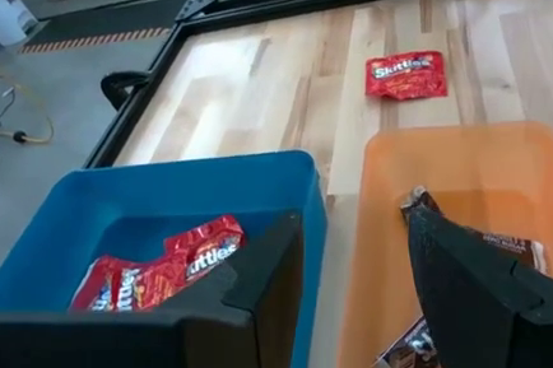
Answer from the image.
Would a person carrying the orange bin at (468,186) over to the blue bin at (138,237) have to move it toward the right or the left side of the photo?
A) left
B) right
A)
After a forward step of 50 centimetres, would the gripper's fingertips sit short of the blue bin at (138,237)?
A) Yes
B) No
B)
